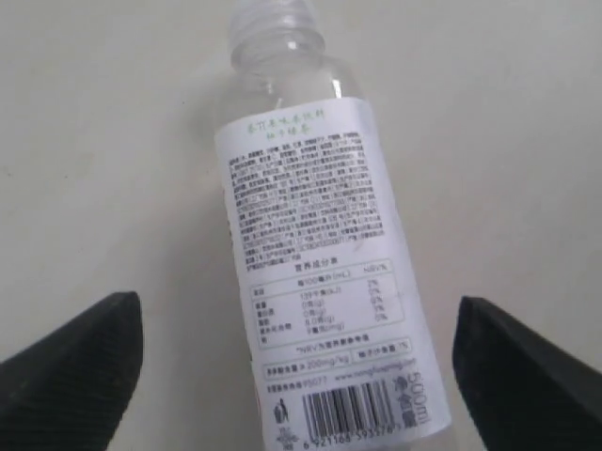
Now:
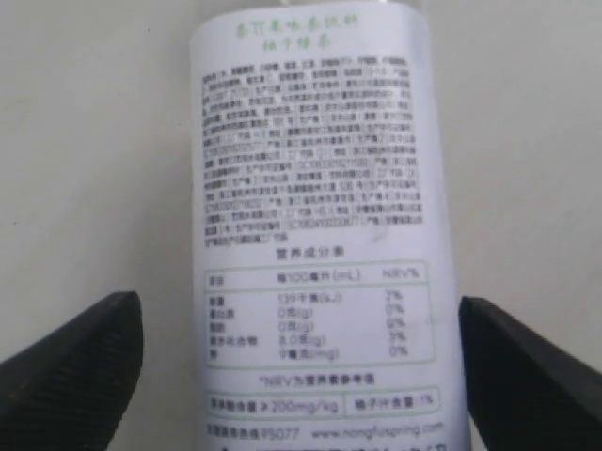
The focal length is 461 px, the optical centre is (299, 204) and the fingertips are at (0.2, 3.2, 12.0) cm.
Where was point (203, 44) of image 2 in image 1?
[227, 138]
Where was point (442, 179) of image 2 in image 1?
[395, 207]
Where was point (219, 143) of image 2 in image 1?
[247, 202]
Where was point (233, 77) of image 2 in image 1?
[250, 159]
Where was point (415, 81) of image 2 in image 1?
[366, 144]
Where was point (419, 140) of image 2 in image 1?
[374, 182]
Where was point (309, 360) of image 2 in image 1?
[326, 332]
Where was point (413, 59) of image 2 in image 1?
[363, 131]
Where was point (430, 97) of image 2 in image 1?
[378, 152]
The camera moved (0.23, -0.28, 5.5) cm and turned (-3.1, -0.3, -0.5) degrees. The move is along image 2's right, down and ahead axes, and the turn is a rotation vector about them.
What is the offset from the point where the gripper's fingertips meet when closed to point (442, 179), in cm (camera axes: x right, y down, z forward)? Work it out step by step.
Match in image 1: (395, 207)
Lens distortion: small
Without the rotation = (395, 207) rotated by (3.1, 0.3, 0.5) degrees = (398, 183)
Disparity in x = 398 - 442 = -44 px
Pixels from centre = 398 - 299 = 99 px
Depth = (focal length * move right - pixels from centre * move ahead) / disparity = (461 * 0.23 - 99 * 5.5) / (-44) = (106.03 - 544.5) / (-44) = -438.47 / (-44) = 10.0 cm
Right of the camera = (x - centre x) * depth / focal length = (442 - 299) * 10.0 / 461 = 3.1 cm
Down from the camera = (y - centre y) * depth / focal length = (179 - 204) * 10.0 / 461 = -0.5 cm
Offset = (right, down, depth) - fingertips = (3.1, -0.5, 10.0) - (0.2, 3.2, 12.0) = (2.9, -3.7, -2.0) cm
Between the fingers? no
